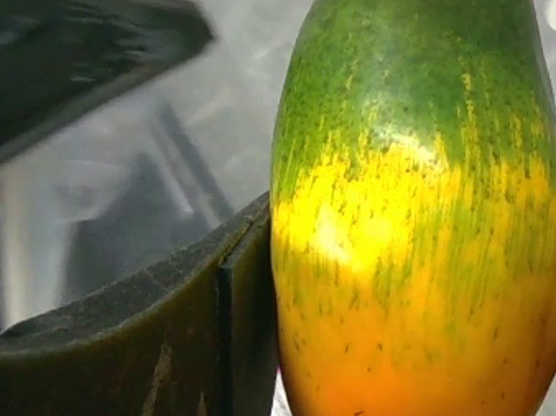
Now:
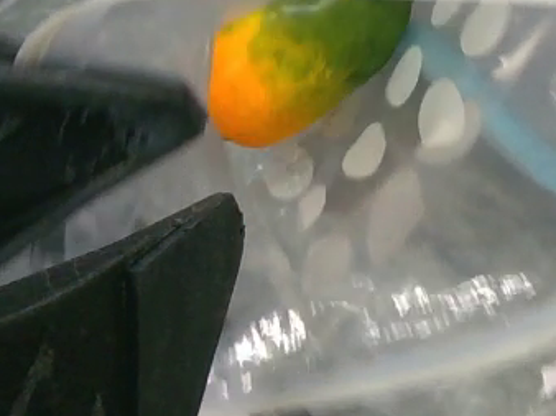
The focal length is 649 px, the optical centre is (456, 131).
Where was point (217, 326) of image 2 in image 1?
on the gripper
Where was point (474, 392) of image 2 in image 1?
hidden
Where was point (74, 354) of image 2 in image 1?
on the gripper
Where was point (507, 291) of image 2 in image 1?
out of view
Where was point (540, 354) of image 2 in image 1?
out of view
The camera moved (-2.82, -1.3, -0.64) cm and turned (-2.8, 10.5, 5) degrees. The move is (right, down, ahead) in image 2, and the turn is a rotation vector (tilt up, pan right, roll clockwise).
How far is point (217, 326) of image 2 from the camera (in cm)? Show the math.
Same point in image 1: it moves with the camera, so can't triangulate
Estimated depth ≈ 13.2 cm
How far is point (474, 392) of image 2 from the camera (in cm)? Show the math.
Same point in image 1: hidden, so can't triangulate
Estimated depth ≈ 33.6 cm
